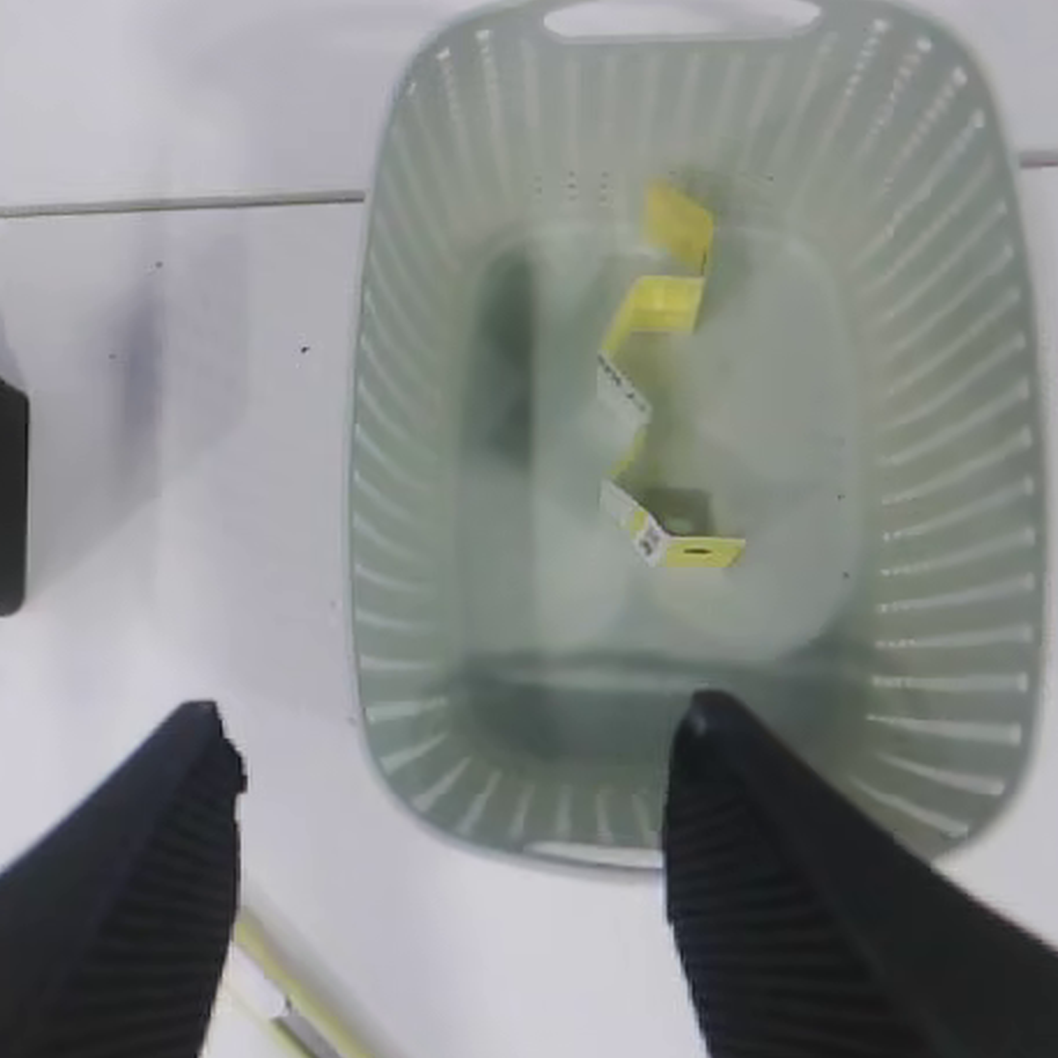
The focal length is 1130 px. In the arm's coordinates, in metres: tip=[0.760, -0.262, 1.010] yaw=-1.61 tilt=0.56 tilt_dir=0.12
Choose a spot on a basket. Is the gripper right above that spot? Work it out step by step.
Basket: at (429, 327)
Where the gripper would land: (502, 669)
Offset right in the picture ≈ -0.020 m
Offset up in the picture ≈ 0.100 m
Picture right, in the arm's axes = (cos(yaw), sin(yaw)) = (cos(-1.61), sin(-1.61)) = (-0.039, -0.999)
Picture up, in the arm's axes = (-sin(yaw), cos(yaw)) = (0.999, -0.039)
Move = offset right × picture right + offset up × picture up = -0.020 × (-0.039, -0.999) + 0.100 × (0.999, -0.039) = (0.101, 0.016) m
New position = tip + move = (0.760, -0.262) + (0.101, 0.016) = (0.861, -0.246) m
Length of the move = √(0.101² + 0.016²) = 0.102 m
Lined up (within 0.02 m)? 0.102 ≥ 0.02, so no
